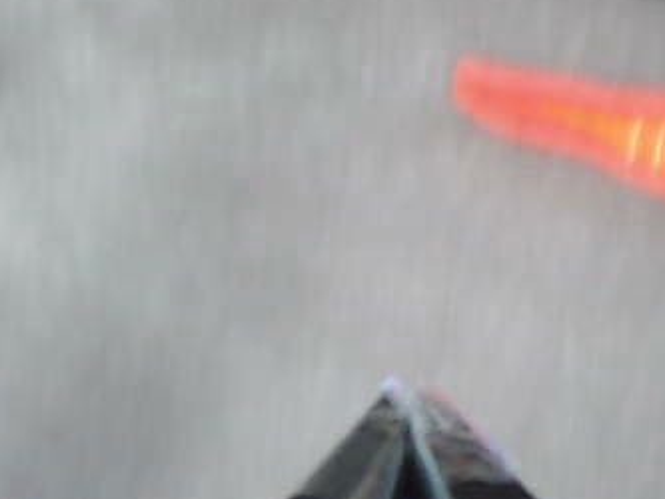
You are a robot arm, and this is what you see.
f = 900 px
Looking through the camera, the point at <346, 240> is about 0.42 m away.
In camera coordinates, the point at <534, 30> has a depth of 0.44 m.
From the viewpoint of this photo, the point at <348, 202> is 0.43 m away.
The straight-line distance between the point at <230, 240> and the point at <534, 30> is 0.18 m.
